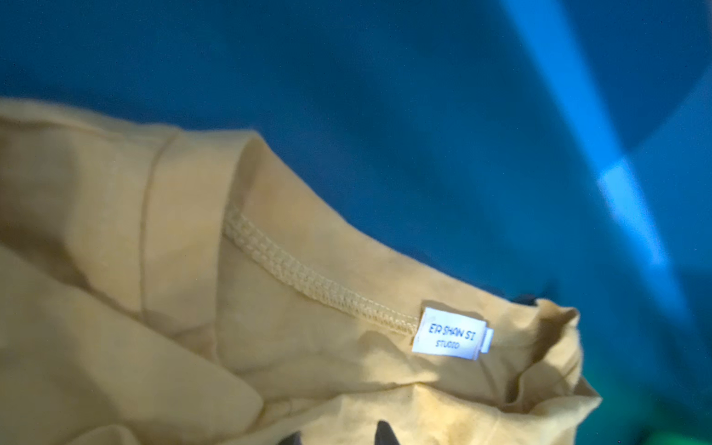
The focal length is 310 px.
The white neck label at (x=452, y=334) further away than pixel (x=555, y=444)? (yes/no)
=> no
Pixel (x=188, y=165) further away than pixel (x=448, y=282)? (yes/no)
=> no
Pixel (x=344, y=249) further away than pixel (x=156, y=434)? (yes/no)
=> yes
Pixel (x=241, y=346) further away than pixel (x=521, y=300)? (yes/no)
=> no
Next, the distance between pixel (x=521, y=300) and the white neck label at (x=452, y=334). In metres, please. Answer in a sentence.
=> The distance from pixel (x=521, y=300) to the white neck label at (x=452, y=334) is 0.050 meters.
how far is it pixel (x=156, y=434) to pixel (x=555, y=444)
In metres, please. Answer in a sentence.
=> Pixel (x=156, y=434) and pixel (x=555, y=444) sit about 0.189 meters from each other.
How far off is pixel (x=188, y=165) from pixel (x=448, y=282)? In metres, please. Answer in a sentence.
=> In the real scene, pixel (x=448, y=282) and pixel (x=188, y=165) are separated by 0.107 meters, point to point.
